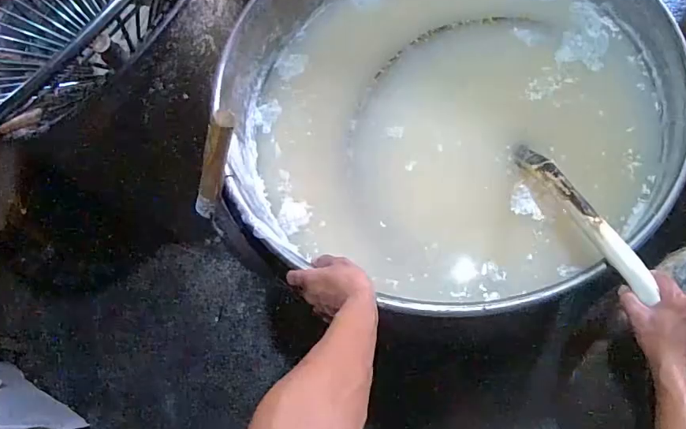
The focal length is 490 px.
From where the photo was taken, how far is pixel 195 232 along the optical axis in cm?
144.8

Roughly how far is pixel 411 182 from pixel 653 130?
0.438 m

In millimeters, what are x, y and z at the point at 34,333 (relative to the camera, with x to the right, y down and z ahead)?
(-973, 360, 1248)

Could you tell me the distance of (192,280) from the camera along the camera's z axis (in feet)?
4.781

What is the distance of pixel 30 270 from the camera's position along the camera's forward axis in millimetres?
1203

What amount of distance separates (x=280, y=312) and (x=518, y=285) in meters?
0.953

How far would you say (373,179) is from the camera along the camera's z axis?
826 mm

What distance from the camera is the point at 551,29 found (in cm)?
82.5

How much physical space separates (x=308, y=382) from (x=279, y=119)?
0.626 metres

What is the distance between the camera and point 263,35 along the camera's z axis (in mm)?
876

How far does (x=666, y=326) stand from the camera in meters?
0.429

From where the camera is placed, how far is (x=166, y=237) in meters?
1.411

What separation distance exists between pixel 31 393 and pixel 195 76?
40.82 inches

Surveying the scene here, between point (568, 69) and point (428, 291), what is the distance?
18.77 inches

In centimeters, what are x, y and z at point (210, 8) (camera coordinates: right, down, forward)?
(-30.5, -43.4, 96.5)

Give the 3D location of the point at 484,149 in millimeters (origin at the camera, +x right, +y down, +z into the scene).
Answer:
(235, -109, 786)

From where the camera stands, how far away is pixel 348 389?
39.3 cm
